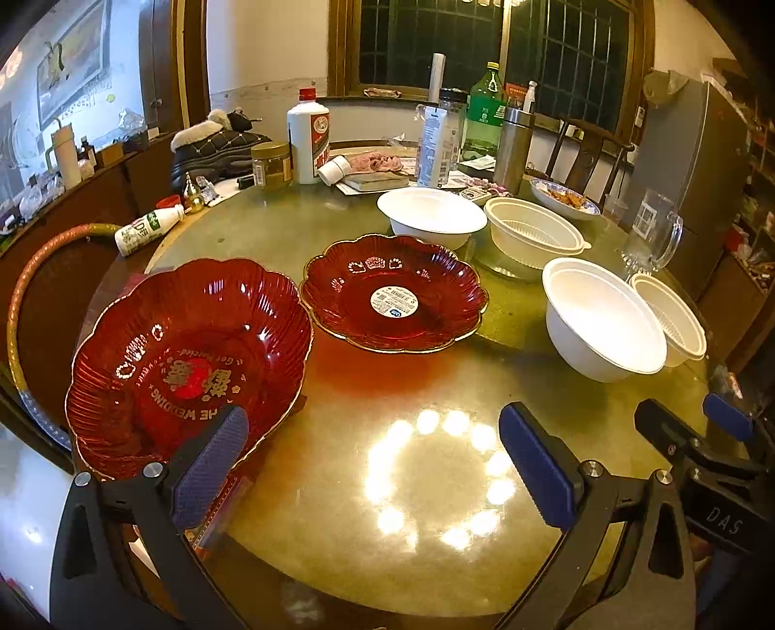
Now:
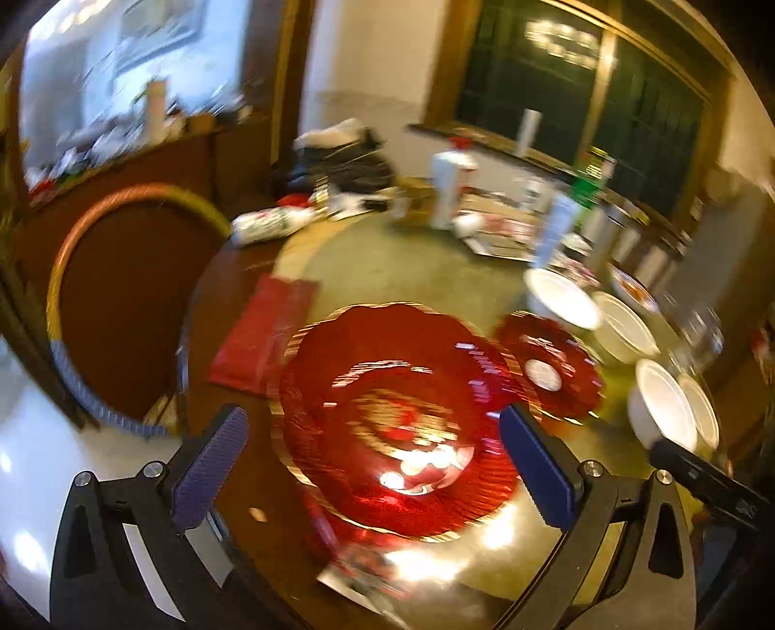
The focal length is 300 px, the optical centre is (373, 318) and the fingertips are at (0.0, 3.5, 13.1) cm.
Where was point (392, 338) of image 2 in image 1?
[183, 297]
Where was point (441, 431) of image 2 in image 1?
[228, 383]
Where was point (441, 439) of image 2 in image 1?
[228, 392]
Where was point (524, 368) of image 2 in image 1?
[369, 299]
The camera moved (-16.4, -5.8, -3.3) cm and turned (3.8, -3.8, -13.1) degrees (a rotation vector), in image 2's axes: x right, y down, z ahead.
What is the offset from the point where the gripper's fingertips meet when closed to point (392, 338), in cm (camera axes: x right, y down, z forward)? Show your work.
In image 1: (183, 297)
Lens distortion: too large to triangulate
Depth ≈ 28.0 cm
Right of the camera = (x - centre x) * depth / focal length = (392 - 373) * 28.0 / 300 = 1.8 cm
Down from the camera = (y - centre y) * depth / focal length = (338 - 318) * 28.0 / 300 = 1.9 cm
Offset = (right, down, depth) - fingertips = (1.8, 1.9, 28.0) - (0.0, 3.5, 13.1) = (1.8, -1.6, 14.9) cm
Between the fingers? no
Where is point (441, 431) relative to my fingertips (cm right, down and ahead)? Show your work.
In image 1: (228, 383)
Lens distortion: too large to triangulate
Depth ≈ 24.1 cm
Right of the camera ≈ 5.9 cm
Down from the camera ≈ 9.8 cm
Offset = (right, down, depth) - fingertips = (5.9, 9.8, 24.1) - (0.0, 3.5, 13.1) = (5.9, 6.3, 11.0) cm
Between the fingers? no
